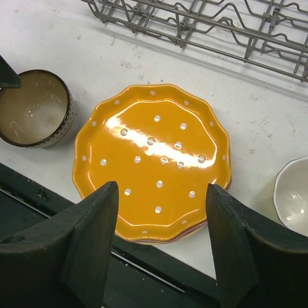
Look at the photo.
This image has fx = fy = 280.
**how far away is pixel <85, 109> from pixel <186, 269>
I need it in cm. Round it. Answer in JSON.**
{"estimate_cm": 28}

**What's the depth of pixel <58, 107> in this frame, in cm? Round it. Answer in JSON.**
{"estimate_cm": 43}

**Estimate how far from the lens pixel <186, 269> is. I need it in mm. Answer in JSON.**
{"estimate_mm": 363}

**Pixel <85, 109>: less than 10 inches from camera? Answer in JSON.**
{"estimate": false}

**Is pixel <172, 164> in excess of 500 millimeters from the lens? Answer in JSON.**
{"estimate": false}

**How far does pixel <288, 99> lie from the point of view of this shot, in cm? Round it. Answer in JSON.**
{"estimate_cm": 39}

